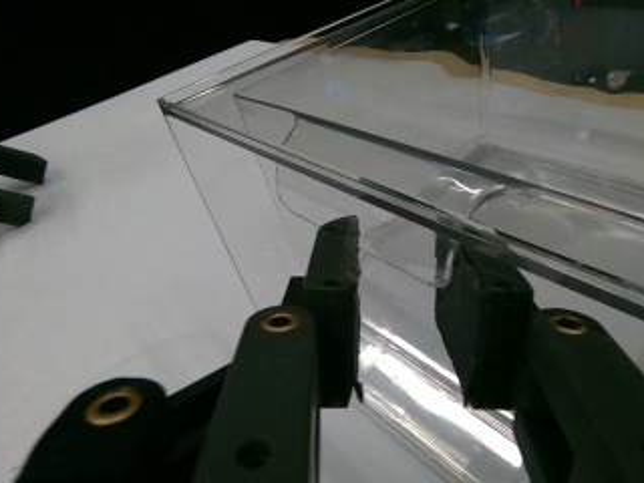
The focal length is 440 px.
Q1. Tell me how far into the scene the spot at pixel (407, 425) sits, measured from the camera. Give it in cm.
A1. That's 16 cm.

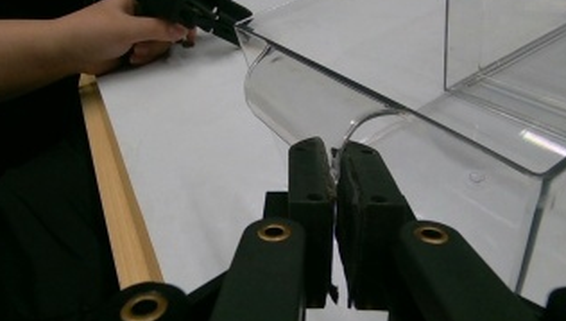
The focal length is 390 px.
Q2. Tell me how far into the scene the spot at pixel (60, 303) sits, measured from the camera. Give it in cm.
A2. That's 27 cm.

